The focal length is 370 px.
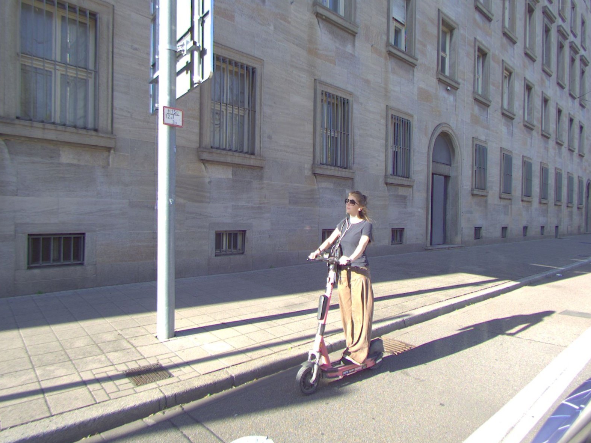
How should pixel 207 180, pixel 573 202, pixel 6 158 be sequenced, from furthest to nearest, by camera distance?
pixel 573 202
pixel 207 180
pixel 6 158

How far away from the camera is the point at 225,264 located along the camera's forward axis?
7.99m

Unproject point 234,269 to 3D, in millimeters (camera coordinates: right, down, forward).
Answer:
(-1360, 1019, 8153)

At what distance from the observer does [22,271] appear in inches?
216

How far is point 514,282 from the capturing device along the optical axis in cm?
860

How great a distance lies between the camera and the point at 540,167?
2319 cm

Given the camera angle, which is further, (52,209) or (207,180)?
(207,180)

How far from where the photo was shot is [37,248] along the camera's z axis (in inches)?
226

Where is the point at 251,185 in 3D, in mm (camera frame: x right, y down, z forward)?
(-1006, -788, 8453)

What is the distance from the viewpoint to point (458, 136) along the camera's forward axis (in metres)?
15.5

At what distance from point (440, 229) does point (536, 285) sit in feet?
21.1

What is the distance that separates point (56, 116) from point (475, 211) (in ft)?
52.7

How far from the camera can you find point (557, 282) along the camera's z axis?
30.7 ft

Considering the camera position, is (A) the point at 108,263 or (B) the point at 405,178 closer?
(A) the point at 108,263

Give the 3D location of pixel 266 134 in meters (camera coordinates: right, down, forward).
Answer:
(-0.68, -1.97, 8.72)

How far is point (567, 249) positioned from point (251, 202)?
50.7ft

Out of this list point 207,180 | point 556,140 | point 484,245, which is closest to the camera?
point 207,180

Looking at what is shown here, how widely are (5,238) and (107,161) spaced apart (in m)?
1.90

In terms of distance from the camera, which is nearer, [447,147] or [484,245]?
[447,147]

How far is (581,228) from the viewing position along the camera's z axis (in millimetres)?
30619

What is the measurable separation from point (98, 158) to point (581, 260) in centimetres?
1486

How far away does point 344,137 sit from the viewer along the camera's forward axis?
10.8 m

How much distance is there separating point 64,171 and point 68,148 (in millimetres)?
363
